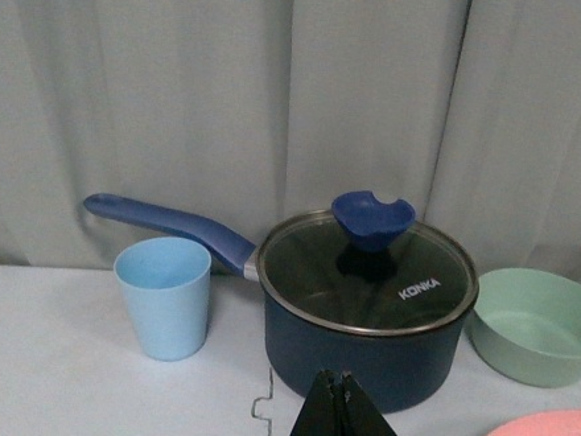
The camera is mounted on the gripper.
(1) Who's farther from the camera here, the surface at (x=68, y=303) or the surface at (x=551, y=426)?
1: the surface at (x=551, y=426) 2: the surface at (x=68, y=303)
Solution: 2: the surface at (x=68, y=303)
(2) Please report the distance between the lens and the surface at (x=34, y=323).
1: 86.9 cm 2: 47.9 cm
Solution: 2: 47.9 cm
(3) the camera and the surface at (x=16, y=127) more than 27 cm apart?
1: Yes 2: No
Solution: 1: Yes
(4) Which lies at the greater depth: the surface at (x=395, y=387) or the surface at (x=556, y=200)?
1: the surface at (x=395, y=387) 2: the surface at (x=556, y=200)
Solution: 2: the surface at (x=556, y=200)
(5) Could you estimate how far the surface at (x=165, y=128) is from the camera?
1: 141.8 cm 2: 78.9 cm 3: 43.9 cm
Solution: 3: 43.9 cm
